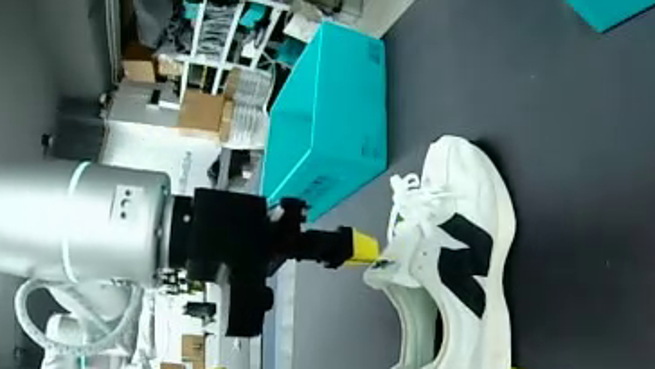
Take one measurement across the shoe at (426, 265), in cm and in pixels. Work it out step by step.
Real size ≈ 13.3 cm
Edges: (373, 264), (503, 268)
Size in the image = sqrt((503 - 373)^2 + (268 - 264)^2) = 130 px
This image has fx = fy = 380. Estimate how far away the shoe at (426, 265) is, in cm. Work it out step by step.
Depth = focal length * real size / size in the image = 380 * 13.3 / 130 = 38.9 cm
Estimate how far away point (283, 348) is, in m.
1.071
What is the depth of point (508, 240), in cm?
37.3
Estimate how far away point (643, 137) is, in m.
0.252
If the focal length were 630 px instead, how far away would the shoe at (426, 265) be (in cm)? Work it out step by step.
Depth = focal length * real size / size in the image = 630 * 13.3 / 130 = 64.5 cm
